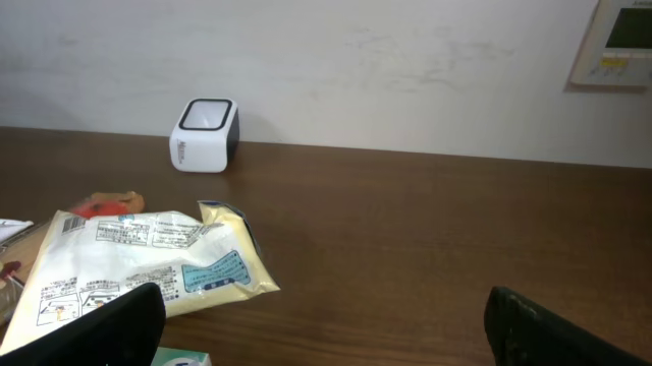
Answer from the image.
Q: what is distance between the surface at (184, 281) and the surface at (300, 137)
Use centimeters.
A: 39.8 centimeters
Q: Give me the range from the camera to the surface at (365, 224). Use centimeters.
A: 42.1 centimeters
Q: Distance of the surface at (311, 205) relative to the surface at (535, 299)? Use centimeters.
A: 27.3 centimeters
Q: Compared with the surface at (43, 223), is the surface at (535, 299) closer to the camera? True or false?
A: true
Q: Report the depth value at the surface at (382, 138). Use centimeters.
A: 61.8 centimeters
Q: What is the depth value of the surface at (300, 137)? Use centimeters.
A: 63.7 centimeters
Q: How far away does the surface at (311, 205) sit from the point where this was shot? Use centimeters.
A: 45.4 centimeters
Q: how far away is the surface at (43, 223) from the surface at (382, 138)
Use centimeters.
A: 52.3 centimeters
